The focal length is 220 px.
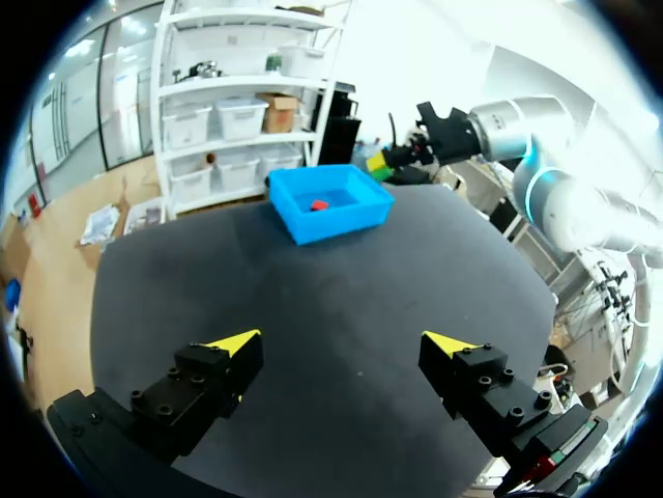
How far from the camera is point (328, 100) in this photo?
1232 millimetres

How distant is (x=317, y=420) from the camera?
204 mm

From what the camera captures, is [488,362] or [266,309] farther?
[266,309]

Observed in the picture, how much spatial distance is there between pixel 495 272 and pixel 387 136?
7.471 ft

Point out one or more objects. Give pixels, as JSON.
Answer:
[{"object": "box", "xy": [329, 202]}]

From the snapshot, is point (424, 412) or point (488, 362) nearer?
point (488, 362)

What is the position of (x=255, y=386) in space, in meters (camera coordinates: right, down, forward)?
(-0.104, 0.161, 0.215)

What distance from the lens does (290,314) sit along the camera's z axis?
29.8 centimetres

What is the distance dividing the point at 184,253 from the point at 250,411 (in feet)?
0.908

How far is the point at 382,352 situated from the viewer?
28.9 centimetres

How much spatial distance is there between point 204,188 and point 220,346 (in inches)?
60.73

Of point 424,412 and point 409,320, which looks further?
point 409,320

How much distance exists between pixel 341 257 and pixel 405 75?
2.514m

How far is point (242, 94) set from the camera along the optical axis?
1.206 meters

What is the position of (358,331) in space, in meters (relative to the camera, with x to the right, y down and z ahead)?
(0.026, 0.113, 0.305)

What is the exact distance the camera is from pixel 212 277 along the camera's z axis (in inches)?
11.84

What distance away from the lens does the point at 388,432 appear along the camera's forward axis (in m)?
0.205

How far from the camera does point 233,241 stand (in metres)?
0.363
